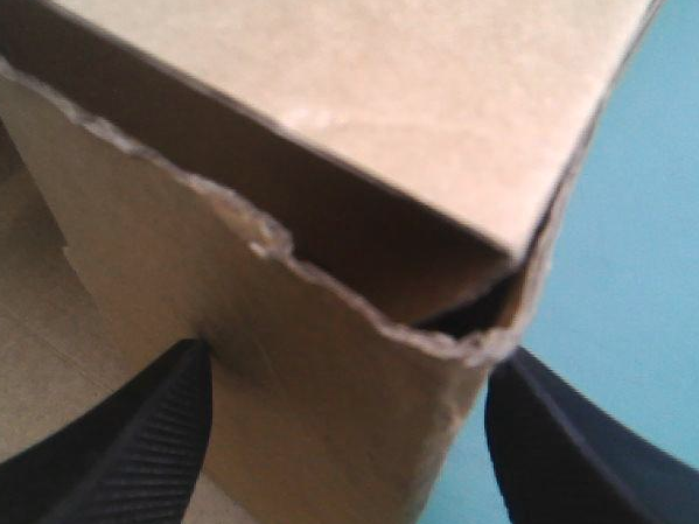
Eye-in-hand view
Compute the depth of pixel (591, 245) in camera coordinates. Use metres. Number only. 0.280
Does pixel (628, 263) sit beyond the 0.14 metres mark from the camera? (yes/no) Yes.
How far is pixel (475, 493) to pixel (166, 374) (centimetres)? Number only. 16.8
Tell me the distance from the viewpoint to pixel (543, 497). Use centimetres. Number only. 9.6
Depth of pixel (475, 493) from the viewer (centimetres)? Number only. 23.1
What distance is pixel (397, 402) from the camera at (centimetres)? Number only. 8.8
